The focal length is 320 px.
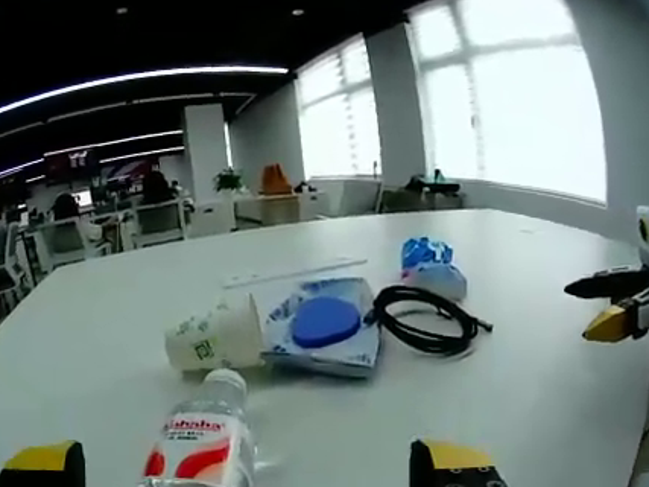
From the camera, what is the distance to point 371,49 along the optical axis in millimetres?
3321

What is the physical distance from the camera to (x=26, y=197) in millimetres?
3706

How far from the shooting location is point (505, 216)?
144.2 cm

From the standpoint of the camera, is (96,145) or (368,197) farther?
(96,145)

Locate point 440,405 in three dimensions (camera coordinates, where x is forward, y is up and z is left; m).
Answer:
(0.230, -0.127, -0.103)

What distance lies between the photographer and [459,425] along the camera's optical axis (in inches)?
8.02

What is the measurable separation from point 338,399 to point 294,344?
9.3 cm

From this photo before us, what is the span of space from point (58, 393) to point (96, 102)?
5431mm

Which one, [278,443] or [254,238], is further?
[254,238]

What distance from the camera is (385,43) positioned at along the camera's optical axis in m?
3.096

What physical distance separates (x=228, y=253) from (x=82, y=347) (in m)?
0.494

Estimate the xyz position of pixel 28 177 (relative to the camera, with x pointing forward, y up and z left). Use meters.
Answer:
(3.701, 1.446, 4.964)

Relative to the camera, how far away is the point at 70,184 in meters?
4.156

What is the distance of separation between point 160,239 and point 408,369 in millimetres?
2979

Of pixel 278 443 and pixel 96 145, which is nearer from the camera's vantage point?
pixel 278 443

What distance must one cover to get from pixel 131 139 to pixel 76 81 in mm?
1930

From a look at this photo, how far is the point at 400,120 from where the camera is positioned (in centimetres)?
318.0

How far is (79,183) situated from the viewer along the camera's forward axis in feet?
13.932

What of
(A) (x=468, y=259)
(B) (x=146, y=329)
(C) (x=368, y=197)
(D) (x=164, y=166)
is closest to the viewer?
(B) (x=146, y=329)

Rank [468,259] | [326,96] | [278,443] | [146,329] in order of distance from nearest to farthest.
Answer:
[278,443]
[146,329]
[468,259]
[326,96]

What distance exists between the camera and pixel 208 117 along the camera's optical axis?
5313 millimetres

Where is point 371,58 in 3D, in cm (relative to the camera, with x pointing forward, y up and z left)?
(334.8, 220.1, -67.1)

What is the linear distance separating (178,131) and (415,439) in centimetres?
614.6
